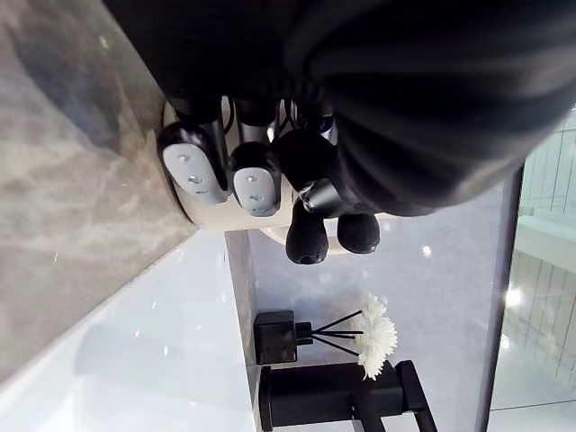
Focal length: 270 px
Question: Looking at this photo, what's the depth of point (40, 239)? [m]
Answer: 0.047

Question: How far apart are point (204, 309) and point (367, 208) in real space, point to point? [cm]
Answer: 9.4

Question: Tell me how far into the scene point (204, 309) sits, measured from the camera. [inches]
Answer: 5.2

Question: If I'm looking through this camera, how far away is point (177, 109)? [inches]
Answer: 2.8

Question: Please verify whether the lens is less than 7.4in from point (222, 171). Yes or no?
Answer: yes

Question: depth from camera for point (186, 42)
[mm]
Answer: 48

